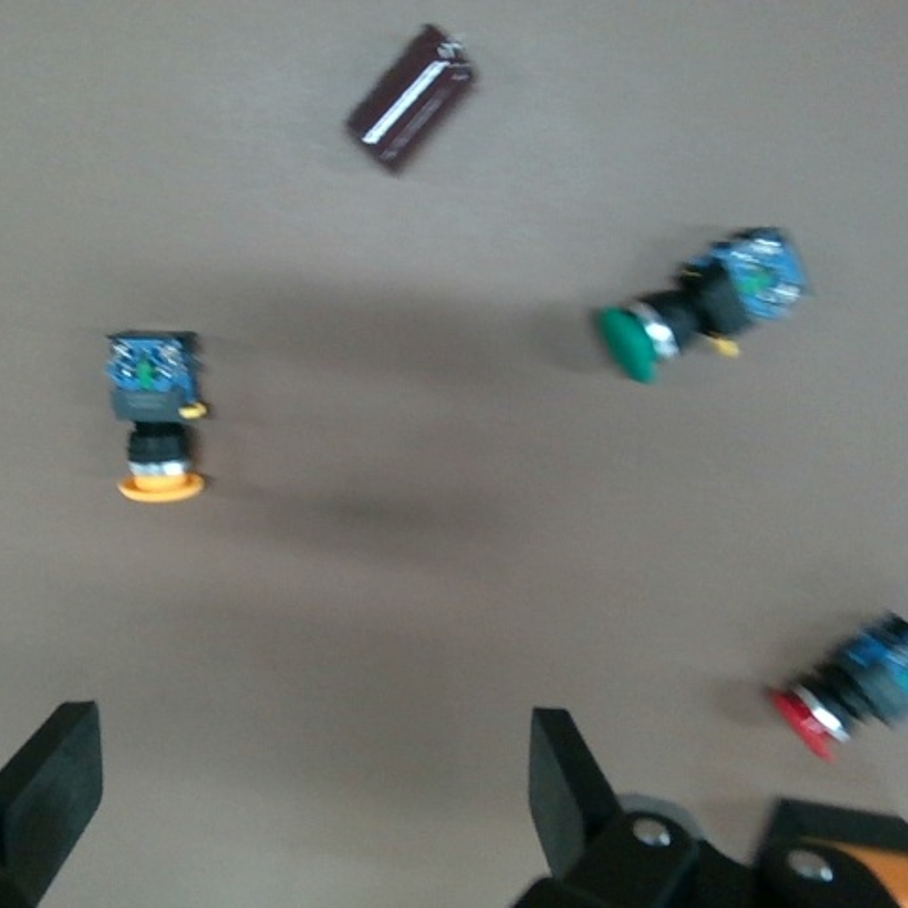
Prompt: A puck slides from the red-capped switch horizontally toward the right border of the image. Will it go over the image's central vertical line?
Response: no

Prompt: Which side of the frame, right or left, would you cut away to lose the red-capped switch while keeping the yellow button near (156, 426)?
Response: right

